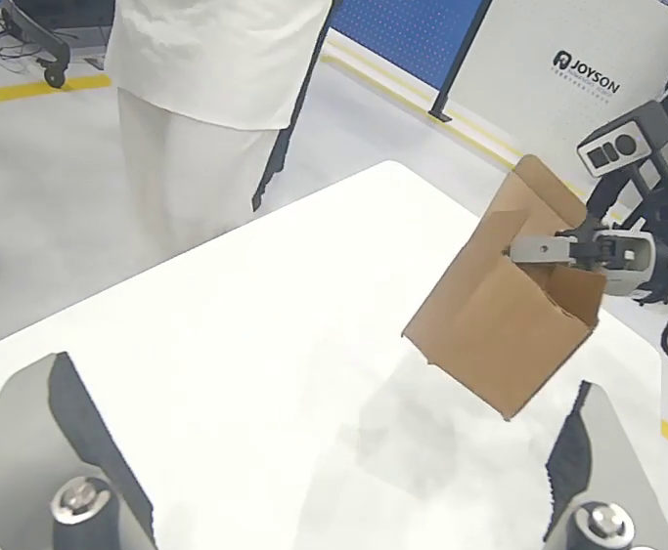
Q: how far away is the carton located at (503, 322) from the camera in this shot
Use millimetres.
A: Approximately 314 millimetres.
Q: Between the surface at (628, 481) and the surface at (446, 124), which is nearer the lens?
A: The surface at (628, 481).
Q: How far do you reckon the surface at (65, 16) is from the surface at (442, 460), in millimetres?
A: Approximately 2475 millimetres.
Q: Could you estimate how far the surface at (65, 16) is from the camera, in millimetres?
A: Approximately 2156 millimetres.
